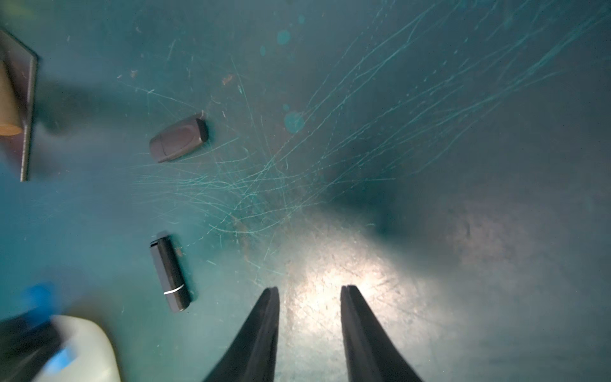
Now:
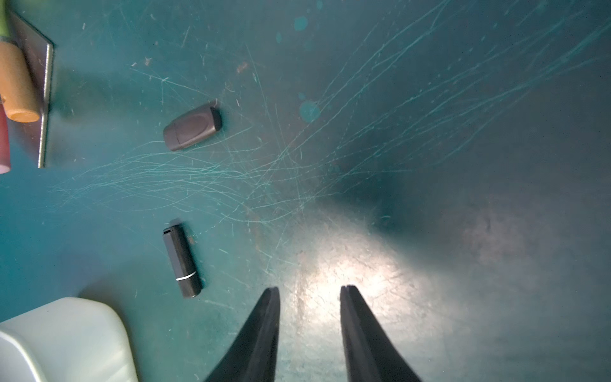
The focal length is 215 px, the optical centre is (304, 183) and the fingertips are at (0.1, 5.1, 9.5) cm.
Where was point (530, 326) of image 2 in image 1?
[511, 329]
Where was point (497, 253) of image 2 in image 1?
[477, 258]
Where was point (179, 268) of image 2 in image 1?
[167, 281]
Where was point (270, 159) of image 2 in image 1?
[256, 169]
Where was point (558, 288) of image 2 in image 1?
[536, 291]
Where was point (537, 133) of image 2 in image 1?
[509, 142]
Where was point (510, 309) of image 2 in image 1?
[491, 313]
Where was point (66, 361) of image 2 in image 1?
[51, 378]
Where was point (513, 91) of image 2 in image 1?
[486, 101]
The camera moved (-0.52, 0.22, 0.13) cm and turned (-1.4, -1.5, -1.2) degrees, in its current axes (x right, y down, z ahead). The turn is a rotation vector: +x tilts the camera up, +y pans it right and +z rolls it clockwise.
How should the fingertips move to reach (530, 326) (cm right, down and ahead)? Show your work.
Match in image 1: (511, 329)
Lens distortion: small
Without the rotation = (511, 329) rotated by (1.4, 1.5, 1.2) degrees = (515, 329)
Parallax in x = 515 − 530 = -15 px
Pixels from centre = 515 − 304 = 211 px
Depth = (focal length × move right − pixels from centre × move ahead) / parallax = (215 × (-0.52) − 211 × 0.13) / (-15) = (-111.8 − 27.43) / (-15) = -139.23 / (-15) = 9.3 cm
Right of the camera ≈ 9.8 cm
Down from the camera ≈ 5.8 cm
Offset = (right, down, depth) − fingertips = (9.8, 5.8, 9.3) − (0.1, 5.1, 9.5) = (9.7, 0.7, -0.2) cm
If I closed now, would that point be between the fingertips? no
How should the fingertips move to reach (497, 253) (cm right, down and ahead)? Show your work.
Match in image 1: (477, 258)
Lens distortion: small
Without the rotation = (477, 258) rotated by (1.4, 1.5, 1.2) degrees = (483, 257)
Parallax in x = 483 − 497 = -14 px
Pixels from centre = 483 − 304 = 179 px
Depth = (focal length × move right − pixels from centre × move ahead) / parallax = (215 × (-0.52) − 179 × 0.13) / (-14) = (-111.8 − 23.27) / (-14) = -135.07 / (-14) = 9.6 cm
Right of the camera = (x − centre x) × depth / focal length = (497 − 304) × 9.6 / 215 = 8.6 cm
Down from the camera = (y − centre y) × depth / focal length = (253 − 183) × 9.6 / 215 = 3.1 cm
Offset = (right, down, depth) − fingertips = (8.6, 3.1, 9.6) − (0.1, 5.1, 9.5) = (8.5, -2.0, 0.1) cm
If I closed now, would that point be between the fingertips? no
